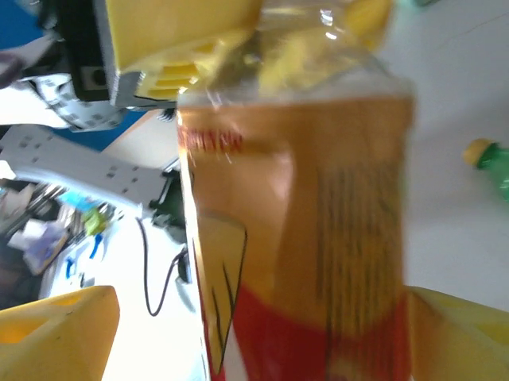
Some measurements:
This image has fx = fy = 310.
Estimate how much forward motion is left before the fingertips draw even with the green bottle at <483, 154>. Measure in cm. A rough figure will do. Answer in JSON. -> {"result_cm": 23}
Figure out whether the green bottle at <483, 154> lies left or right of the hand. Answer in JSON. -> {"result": "right"}
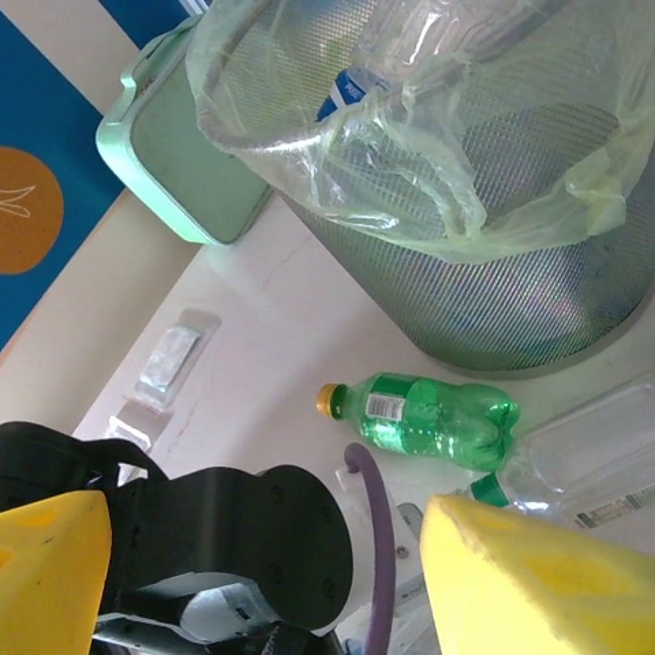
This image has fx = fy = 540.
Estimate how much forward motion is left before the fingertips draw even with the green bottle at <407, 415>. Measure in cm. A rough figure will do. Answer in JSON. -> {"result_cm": 26}
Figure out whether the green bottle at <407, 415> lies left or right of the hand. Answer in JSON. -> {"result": "right"}
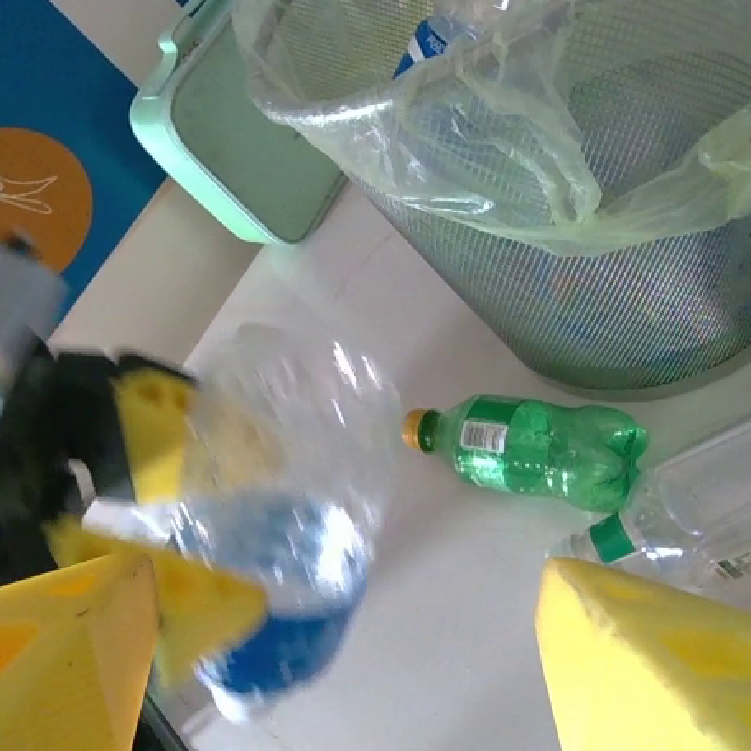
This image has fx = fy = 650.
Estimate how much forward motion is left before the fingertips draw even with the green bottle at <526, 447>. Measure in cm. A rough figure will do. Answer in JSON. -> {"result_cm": 25}
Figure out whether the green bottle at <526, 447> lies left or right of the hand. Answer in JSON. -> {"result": "right"}
